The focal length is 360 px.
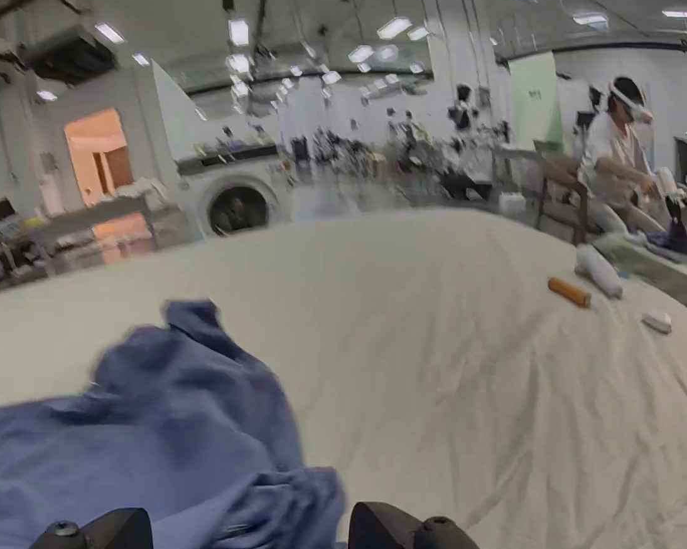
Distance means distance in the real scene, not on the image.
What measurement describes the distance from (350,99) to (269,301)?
8280mm

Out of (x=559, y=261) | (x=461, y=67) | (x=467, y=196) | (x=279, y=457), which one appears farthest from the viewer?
(x=461, y=67)

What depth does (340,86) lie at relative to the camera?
24.849 ft

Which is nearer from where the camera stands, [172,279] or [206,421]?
[206,421]

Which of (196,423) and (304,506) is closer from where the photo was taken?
(304,506)

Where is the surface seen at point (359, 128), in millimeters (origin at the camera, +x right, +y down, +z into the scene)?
(488, -3349, 7977)

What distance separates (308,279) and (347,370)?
254 millimetres

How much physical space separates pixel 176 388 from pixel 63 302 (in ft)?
1.921

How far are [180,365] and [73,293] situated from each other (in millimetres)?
594

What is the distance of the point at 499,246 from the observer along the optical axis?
69.5cm

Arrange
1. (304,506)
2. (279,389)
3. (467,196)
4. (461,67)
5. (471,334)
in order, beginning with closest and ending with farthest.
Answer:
(304,506), (279,389), (471,334), (467,196), (461,67)

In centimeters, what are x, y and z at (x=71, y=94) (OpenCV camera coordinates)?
(-479.0, -385.4, 502.4)

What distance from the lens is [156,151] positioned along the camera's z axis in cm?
595.6

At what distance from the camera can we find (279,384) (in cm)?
31.4

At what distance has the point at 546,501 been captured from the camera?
185mm

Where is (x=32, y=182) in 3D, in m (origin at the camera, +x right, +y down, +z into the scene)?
(-5.306, -2.038, 4.654)

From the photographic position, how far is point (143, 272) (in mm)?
720

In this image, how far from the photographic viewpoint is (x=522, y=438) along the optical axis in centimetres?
23.9

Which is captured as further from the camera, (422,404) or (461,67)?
(461,67)

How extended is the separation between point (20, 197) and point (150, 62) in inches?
138.82

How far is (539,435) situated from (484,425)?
4.7cm

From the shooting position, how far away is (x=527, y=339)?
37.2 centimetres

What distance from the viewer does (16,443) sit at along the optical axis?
215 mm
